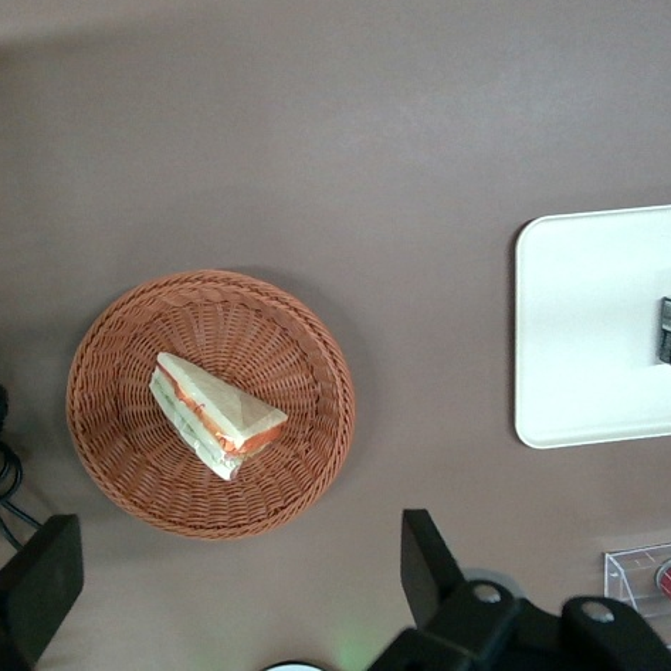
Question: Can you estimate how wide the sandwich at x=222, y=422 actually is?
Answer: around 0.069 metres

